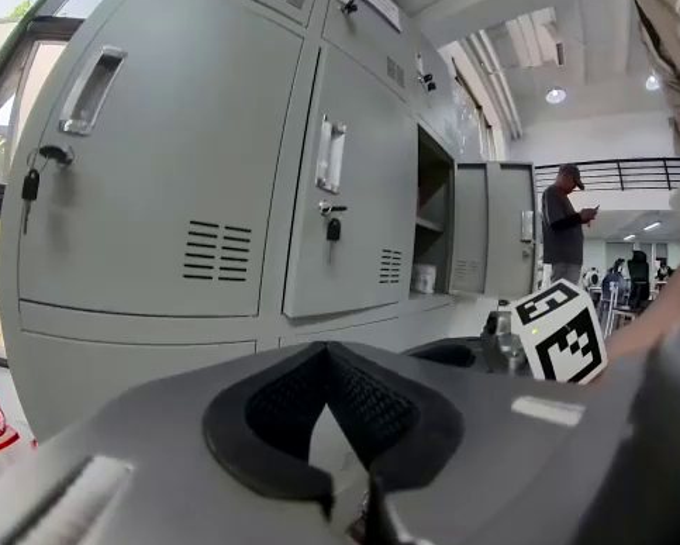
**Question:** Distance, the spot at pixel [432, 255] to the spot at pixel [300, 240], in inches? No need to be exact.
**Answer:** 22 in.

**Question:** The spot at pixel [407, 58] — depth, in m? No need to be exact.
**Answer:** 0.39 m.

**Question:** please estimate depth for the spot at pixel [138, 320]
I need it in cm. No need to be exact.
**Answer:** 16 cm.

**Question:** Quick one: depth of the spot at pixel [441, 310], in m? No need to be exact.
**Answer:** 0.59 m.

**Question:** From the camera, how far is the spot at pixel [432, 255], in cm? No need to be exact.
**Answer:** 69 cm.

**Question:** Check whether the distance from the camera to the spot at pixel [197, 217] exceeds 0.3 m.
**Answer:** No.

